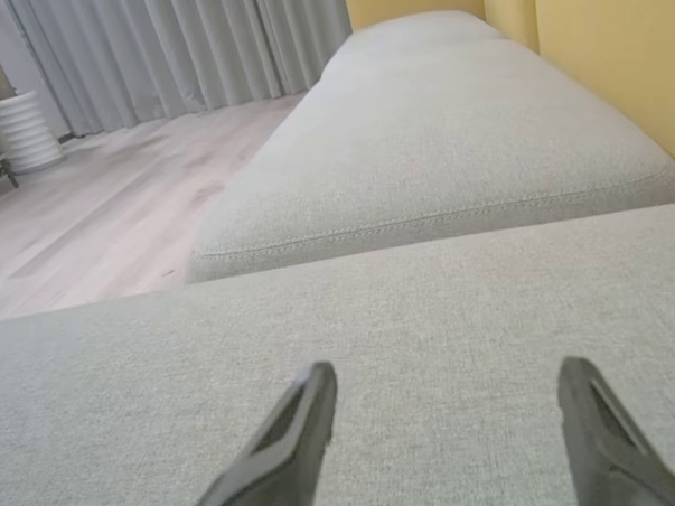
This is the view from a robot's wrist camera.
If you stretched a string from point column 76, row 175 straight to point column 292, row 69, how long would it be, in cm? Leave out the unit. 144.4
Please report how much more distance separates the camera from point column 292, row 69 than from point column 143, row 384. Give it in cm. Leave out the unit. 340.1
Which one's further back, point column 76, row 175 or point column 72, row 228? point column 76, row 175
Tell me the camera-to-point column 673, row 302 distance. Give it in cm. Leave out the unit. 25.1
